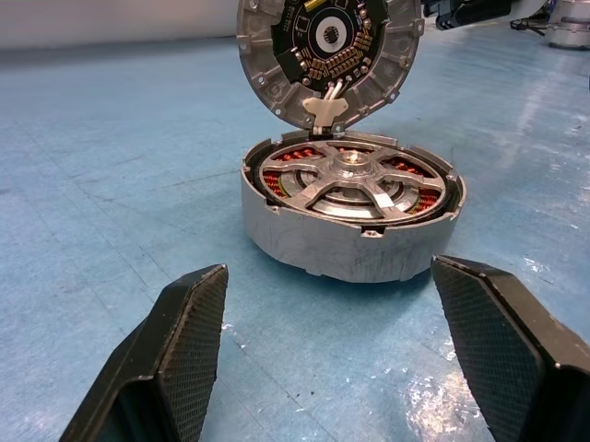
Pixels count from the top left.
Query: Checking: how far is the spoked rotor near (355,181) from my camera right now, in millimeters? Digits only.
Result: 142
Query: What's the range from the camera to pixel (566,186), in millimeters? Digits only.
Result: 214
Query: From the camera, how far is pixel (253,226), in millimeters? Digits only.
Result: 140
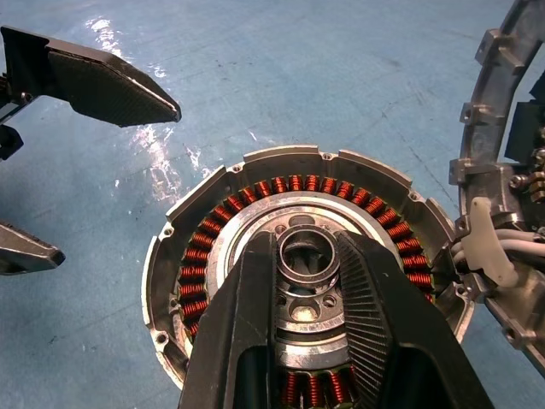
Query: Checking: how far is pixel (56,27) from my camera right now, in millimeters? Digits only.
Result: 295
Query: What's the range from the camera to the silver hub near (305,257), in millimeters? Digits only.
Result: 113
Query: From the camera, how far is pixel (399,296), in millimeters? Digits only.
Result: 69
